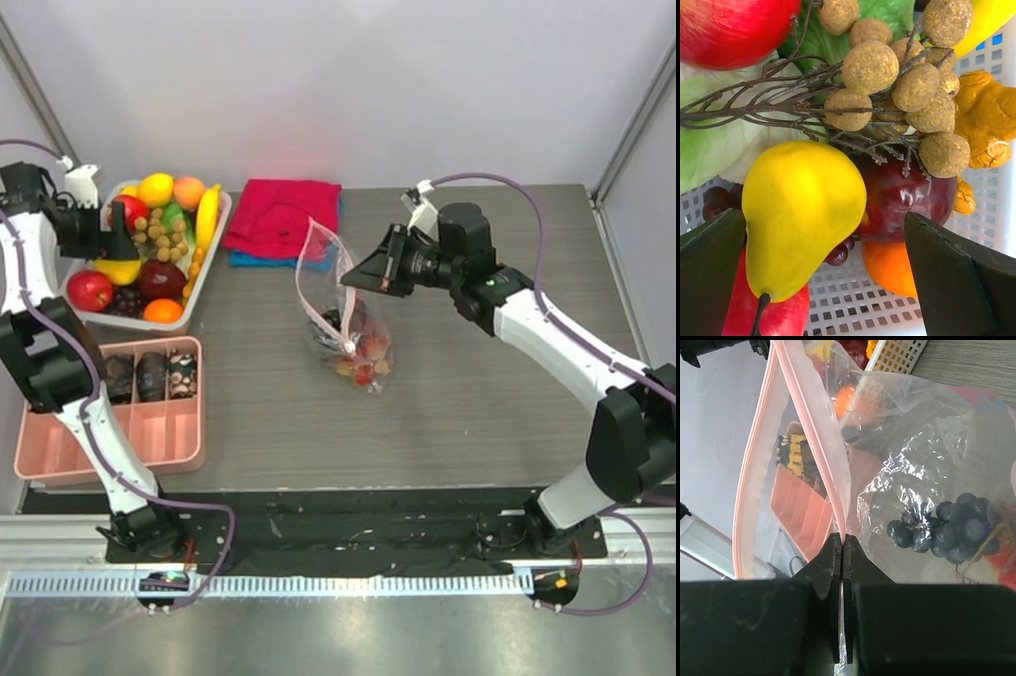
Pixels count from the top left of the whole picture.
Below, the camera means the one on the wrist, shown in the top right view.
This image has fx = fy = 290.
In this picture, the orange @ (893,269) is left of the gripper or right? Right, that's it.
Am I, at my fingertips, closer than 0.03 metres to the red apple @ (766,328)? No
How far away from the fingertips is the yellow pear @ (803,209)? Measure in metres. About 0.015 metres from the yellow pear @ (803,209).
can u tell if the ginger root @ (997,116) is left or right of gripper Right, as far as I can tell.
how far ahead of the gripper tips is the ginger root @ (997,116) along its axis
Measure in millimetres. About 71 millimetres, forward only.
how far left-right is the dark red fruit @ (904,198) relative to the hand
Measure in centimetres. Maybe 4.9 centimetres right.
